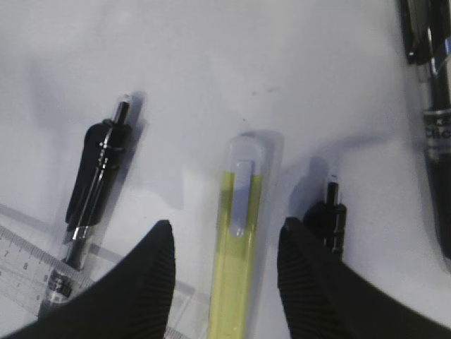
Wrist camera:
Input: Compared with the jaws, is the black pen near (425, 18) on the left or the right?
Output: right
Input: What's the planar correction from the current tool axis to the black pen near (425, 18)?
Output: right 66 mm and up 67 mm
